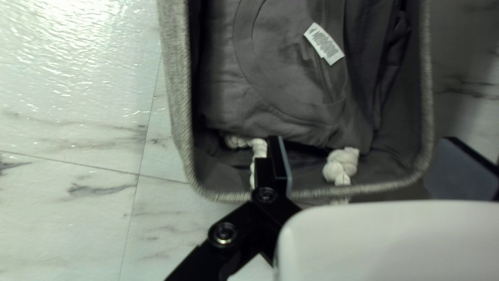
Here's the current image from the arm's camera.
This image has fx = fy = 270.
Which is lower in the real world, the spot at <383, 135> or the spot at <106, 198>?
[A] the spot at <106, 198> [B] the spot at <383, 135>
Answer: A
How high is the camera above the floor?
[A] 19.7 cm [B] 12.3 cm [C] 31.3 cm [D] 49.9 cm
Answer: C
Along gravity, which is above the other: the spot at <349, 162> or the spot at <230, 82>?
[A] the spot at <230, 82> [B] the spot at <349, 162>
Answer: B
